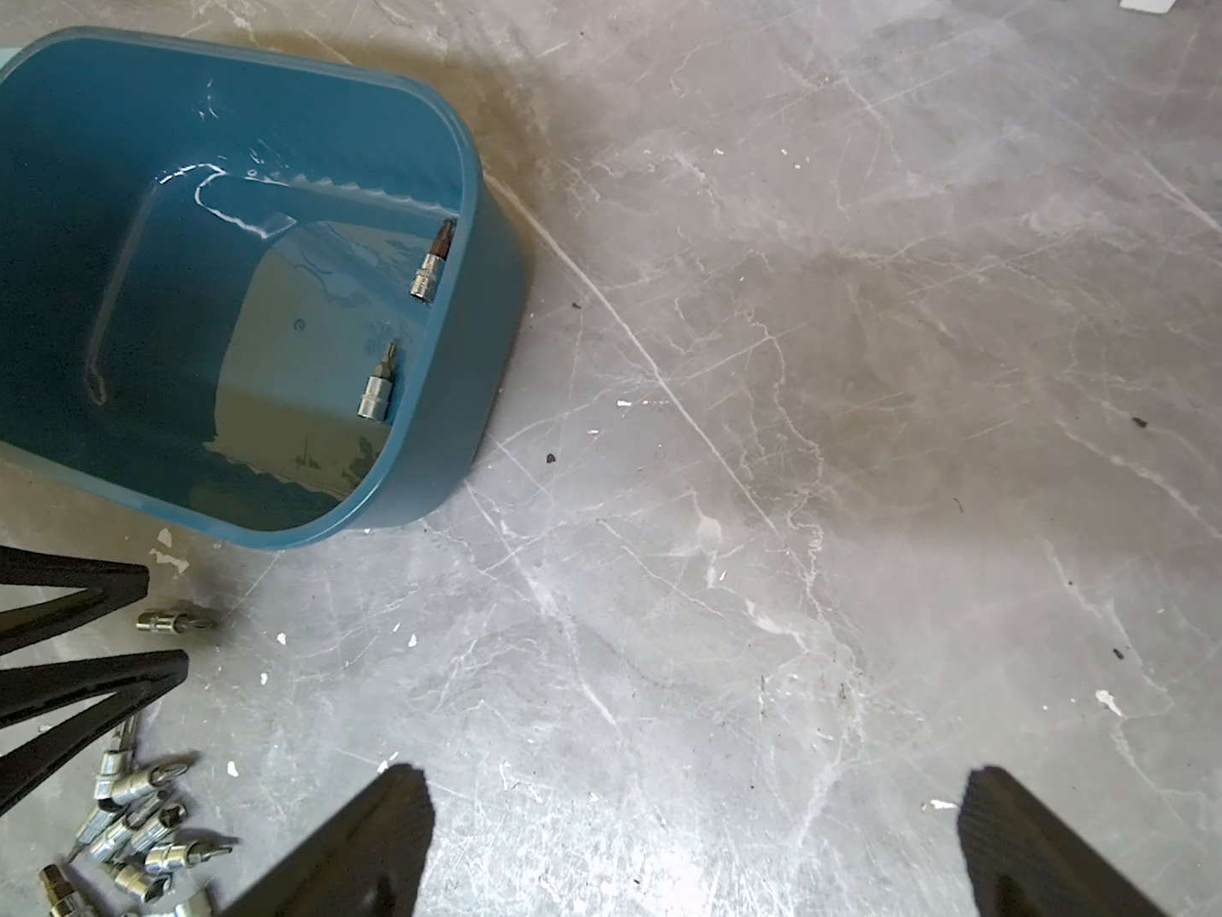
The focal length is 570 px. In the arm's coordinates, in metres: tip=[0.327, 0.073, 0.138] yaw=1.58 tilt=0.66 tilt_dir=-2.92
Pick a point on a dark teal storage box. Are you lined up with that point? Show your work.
Dark teal storage box: pixel (195, 204)
Going straight down, the gripper lands at: (740, 672)
Offset right in the picture ≈ -0.281 m
Offset up in the picture ≈ 0.211 m
Picture right, in the arm's axes = (cos(yaw), sin(yaw)) = (cos(1.58), sin(1.58)) = (-0.009, 1.000)
Picture up, in the arm's axes = (-sin(yaw), cos(yaw)) = (-1.000, -0.009)
Move = offset right × picture right + offset up × picture up = -0.281 × (-0.009, 1.000) + 0.211 × (-1.000, -0.009) = (-0.208, -0.283) m
New position = tip + move = (0.327, 0.073) + (-0.208, -0.283) = (0.119, -0.210) m
Distance to move = √((-0.208)² + (-0.283)²) = 0.351 m
Lined up (within 0.02 m)? 0.351 ≥ 0.02, so no
